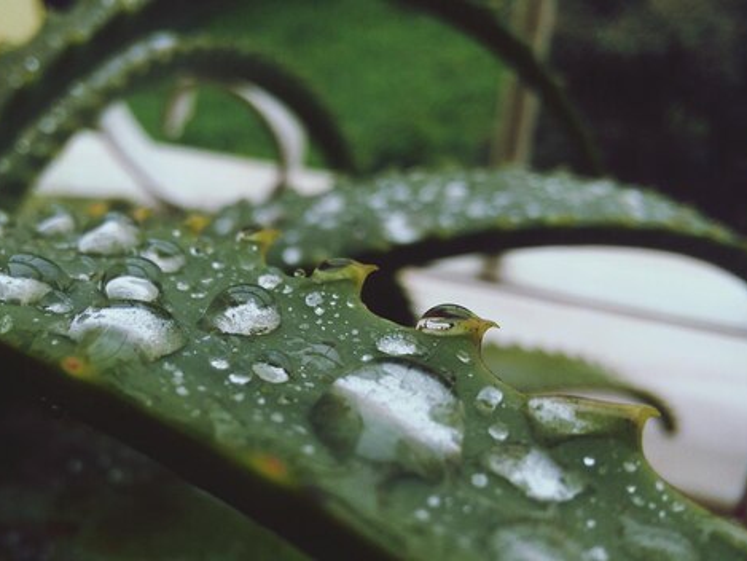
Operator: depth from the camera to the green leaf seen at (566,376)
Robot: 7.9in
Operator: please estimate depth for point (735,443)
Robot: 10.1in
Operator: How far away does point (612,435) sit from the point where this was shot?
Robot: 4.2in
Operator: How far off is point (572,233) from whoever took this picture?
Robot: 6.7in
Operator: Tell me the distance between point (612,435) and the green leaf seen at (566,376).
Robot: 3.7in
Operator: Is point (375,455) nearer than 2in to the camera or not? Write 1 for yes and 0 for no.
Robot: 0
